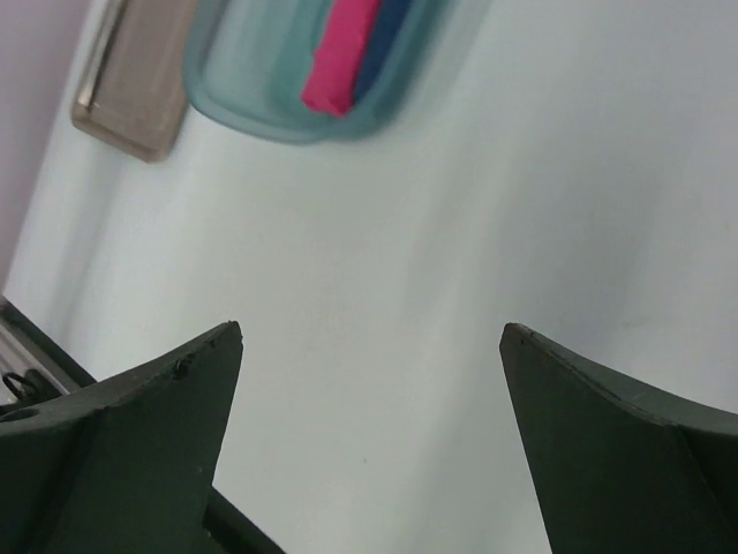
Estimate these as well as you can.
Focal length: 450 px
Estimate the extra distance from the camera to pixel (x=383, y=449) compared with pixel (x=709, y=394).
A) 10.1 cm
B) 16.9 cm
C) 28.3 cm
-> A
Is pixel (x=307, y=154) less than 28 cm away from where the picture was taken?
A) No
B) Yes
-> A
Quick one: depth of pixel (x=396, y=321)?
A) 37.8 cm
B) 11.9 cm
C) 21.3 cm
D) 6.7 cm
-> A
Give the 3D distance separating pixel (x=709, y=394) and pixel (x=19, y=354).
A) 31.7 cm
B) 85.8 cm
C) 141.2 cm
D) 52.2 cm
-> B
